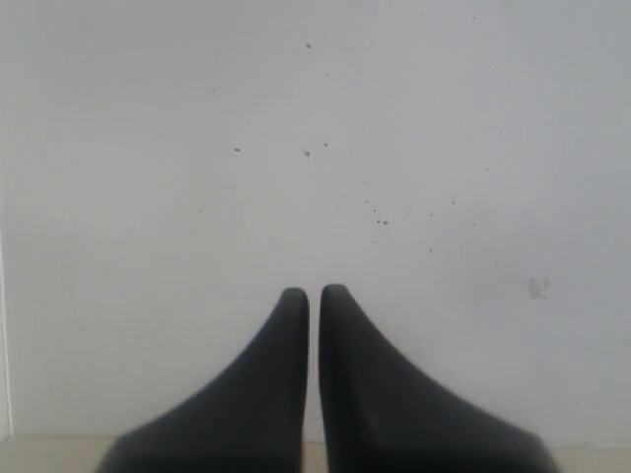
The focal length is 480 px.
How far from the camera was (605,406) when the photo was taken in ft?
2.138

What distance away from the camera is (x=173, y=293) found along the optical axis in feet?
2.123

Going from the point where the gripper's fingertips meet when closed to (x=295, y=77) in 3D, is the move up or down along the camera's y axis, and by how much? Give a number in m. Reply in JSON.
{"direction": "up", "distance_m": 0.199}

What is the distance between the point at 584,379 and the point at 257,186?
497 mm

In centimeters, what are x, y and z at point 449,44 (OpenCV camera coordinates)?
(16.1, -20.2, 58.1)

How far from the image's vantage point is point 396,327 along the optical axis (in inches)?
25.22

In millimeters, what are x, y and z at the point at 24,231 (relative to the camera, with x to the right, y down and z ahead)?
(-377, 22, 639)

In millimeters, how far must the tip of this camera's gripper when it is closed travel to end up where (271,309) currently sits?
540

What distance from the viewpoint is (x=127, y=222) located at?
2.070 feet

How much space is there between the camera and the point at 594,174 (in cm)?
59.6

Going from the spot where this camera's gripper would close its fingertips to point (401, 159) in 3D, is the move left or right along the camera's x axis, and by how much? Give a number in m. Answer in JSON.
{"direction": "right", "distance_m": 0.108}

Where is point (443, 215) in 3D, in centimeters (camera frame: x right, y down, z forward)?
(16.3, 0.1, 61.1)

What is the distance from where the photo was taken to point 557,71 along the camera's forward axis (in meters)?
0.581

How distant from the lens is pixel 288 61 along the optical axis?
590 mm

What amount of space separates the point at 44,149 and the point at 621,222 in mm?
724

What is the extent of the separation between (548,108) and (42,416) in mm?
792

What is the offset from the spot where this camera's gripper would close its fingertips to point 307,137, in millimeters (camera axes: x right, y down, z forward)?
(-10, -128, 484)

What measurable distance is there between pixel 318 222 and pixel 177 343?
256mm

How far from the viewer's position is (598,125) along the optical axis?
0.587m

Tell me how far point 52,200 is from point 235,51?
0.302m

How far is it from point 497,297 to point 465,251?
7.3 centimetres

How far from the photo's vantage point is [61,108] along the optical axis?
0.609 m
